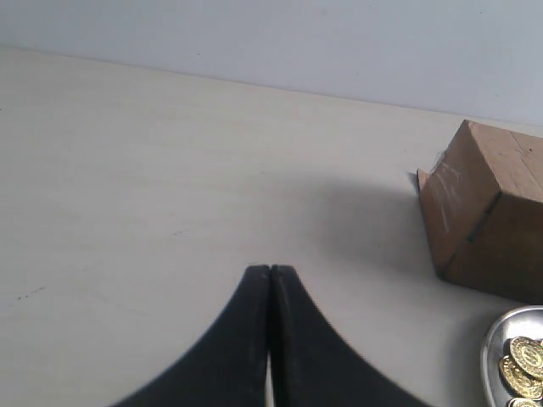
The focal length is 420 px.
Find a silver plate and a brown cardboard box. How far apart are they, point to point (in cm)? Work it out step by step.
Silver plate: at (523, 321), depth ≈ 35.1 cm
Brown cardboard box: at (481, 195), depth ≈ 35.1 cm
Offset in the image plane ≈ 11.0 cm
Depth offset = 35.1 - 35.1 = 0.0 cm
Straight-line distance = √(offset in the image plane² + depth offset²) = √(11.0² + 0.0²) = 11.0 cm
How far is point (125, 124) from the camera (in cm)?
50.9
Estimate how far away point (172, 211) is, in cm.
39.7
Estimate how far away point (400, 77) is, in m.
0.690
